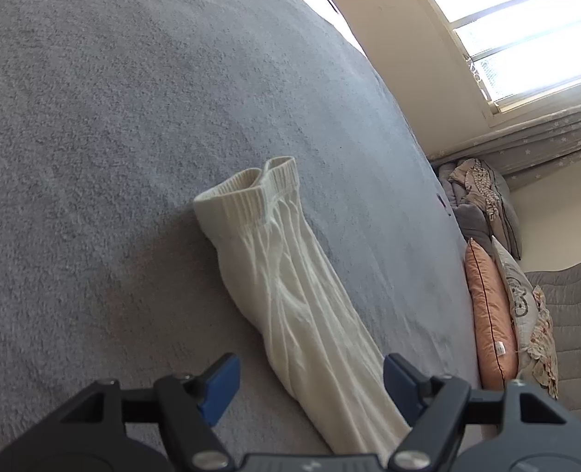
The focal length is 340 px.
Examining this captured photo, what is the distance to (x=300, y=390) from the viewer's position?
0.211 meters

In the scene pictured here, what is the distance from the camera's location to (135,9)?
0.756 feet

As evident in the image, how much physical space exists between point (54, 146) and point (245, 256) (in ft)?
0.404

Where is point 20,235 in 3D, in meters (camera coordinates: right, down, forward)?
(-0.119, -0.005, 0.118)

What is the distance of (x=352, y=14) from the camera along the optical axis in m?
1.954

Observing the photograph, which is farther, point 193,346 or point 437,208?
point 437,208

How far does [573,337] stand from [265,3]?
1.527m

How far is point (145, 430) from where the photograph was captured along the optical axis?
0.128 m

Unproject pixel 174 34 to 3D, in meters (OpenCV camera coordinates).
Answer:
(-0.107, -0.186, 0.264)

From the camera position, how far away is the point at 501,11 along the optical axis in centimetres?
169.3

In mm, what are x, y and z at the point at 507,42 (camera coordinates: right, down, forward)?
(1490, -1446, 1813)

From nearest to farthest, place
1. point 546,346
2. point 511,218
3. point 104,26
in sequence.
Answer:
point 104,26 < point 546,346 < point 511,218

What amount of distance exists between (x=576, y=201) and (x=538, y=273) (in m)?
0.902

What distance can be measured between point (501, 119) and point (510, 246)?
94.3cm

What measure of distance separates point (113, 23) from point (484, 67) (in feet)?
8.452

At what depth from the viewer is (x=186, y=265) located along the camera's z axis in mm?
191

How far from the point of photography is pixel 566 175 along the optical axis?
6.212ft

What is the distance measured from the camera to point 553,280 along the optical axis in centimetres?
131.3

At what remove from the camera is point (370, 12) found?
191.2 centimetres

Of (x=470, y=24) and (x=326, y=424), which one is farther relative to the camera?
(x=470, y=24)

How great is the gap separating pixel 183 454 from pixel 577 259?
215.6 cm

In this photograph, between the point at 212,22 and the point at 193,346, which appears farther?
the point at 212,22

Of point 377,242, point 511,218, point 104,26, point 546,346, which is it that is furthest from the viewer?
point 511,218
